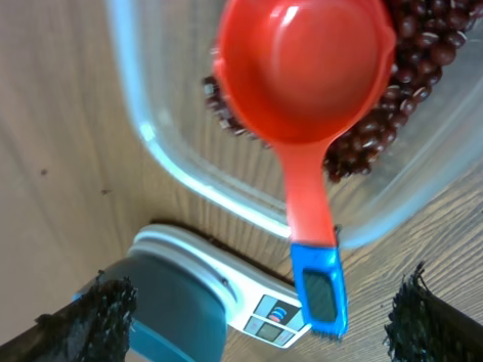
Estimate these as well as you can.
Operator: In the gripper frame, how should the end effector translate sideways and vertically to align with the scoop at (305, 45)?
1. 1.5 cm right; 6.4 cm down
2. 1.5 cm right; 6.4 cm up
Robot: 2
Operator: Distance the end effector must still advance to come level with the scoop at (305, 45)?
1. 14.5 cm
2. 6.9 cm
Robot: 2
